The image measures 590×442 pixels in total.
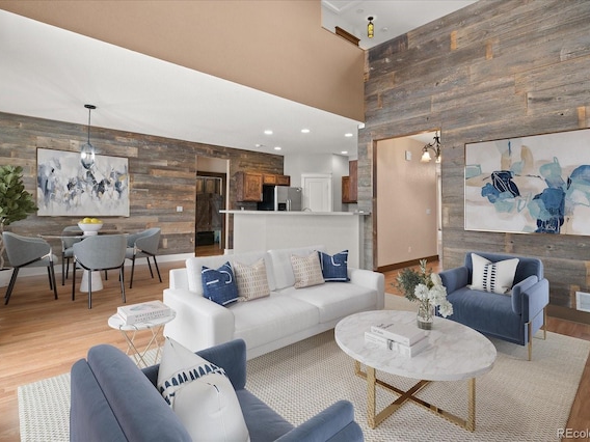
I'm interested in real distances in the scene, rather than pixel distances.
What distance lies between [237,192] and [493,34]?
608cm

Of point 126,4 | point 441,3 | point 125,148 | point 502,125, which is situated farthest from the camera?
point 125,148

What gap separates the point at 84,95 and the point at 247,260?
3629mm

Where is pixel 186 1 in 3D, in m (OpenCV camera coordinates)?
(-1.19, -2.41, 3.52)

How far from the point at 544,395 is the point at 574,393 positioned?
219 millimetres

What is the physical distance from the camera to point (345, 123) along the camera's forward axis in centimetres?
576

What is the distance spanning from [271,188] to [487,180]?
5.51 m

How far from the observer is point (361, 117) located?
18.6ft

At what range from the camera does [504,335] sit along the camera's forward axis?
2.69m

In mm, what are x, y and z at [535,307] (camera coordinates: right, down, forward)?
(1971, 711, 2663)

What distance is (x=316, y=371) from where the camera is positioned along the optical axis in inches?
96.3

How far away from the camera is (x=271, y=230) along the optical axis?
5387mm

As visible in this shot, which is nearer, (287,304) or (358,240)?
(287,304)

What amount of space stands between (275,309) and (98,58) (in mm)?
3224

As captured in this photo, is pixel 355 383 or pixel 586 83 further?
pixel 586 83

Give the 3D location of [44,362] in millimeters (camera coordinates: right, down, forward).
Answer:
(-2031, 1147, 2587)

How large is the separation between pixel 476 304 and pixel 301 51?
394 centimetres

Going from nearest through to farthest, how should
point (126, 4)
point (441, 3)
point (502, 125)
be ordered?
point (126, 4), point (502, 125), point (441, 3)

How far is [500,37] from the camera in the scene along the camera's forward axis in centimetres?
418

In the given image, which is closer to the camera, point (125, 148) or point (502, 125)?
point (502, 125)

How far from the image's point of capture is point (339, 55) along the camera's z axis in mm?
5214

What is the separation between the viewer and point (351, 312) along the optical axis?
9.82 feet

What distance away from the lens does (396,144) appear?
6509 millimetres
